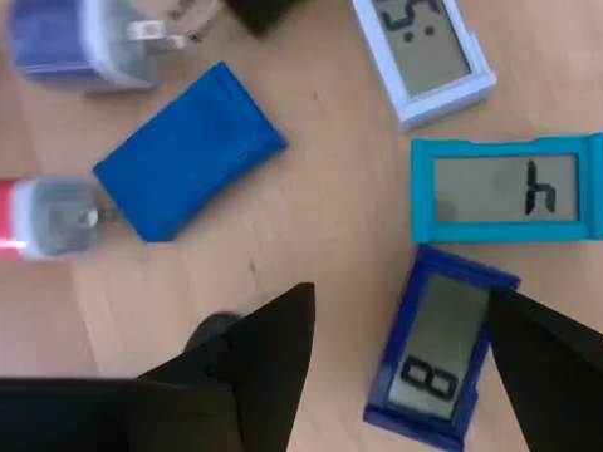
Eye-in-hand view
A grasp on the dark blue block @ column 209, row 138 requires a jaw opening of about 36 millimeters.
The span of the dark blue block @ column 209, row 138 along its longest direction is 63 millimeters.
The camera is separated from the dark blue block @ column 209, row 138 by 144 millimeters.
